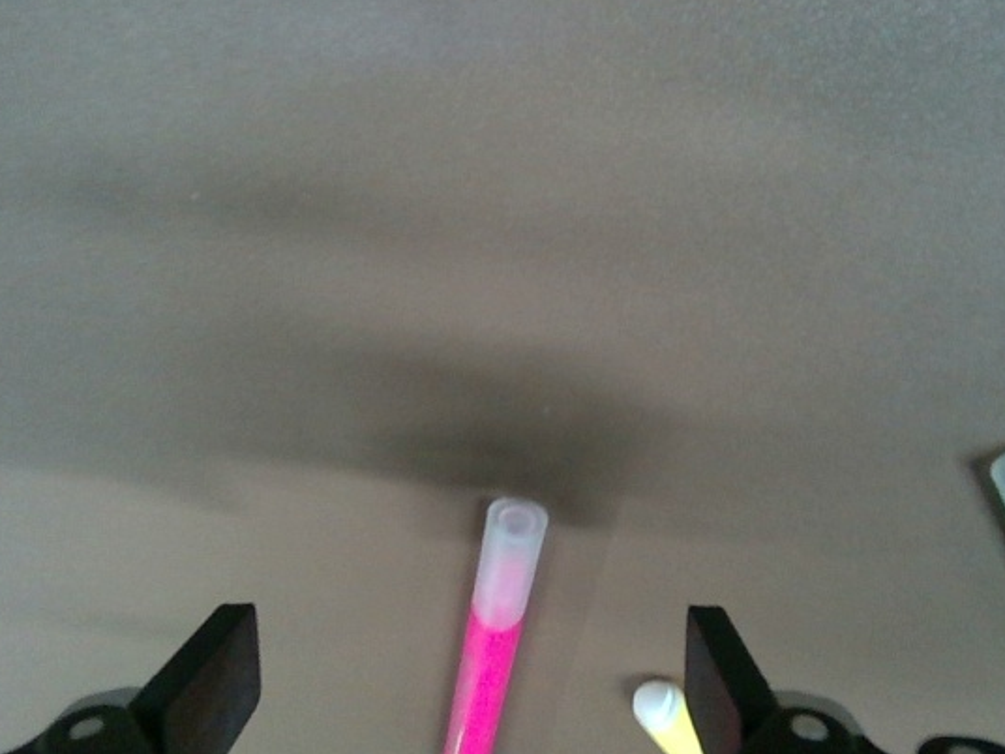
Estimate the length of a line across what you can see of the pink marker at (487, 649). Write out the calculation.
Actual size ≈ 1.6 cm
Endpoints: (463, 644), (516, 656)
Apparent size = √((516 − 463)² + (656 − 644)²) = 54 px
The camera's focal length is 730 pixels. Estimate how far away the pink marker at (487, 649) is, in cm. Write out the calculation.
Distance = focal length × actual size ÷ apparent size = 730 × 1.6 ÷ 54 = 21.6 cm
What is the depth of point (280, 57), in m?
0.132
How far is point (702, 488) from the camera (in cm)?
17.9
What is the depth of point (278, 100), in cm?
13.6
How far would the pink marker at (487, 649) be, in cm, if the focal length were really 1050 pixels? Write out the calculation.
Distance = focal length × actual size ÷ apparent size = 1050 × 1.6 ÷ 54 = 31.1 cm
